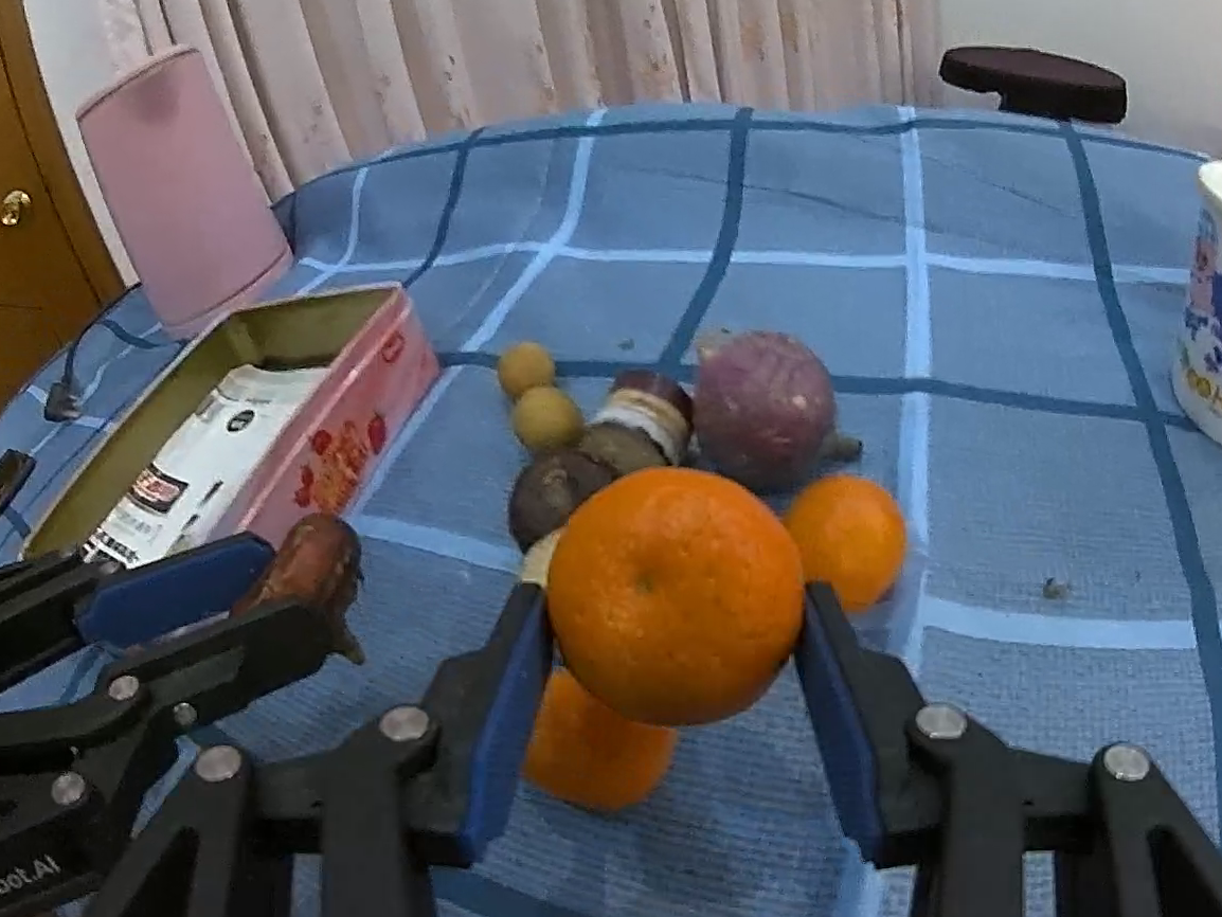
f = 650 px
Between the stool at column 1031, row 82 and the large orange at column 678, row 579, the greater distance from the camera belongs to the stool.
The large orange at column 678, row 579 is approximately 0.043 metres in width.
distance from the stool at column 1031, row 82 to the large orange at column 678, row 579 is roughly 2.021 metres
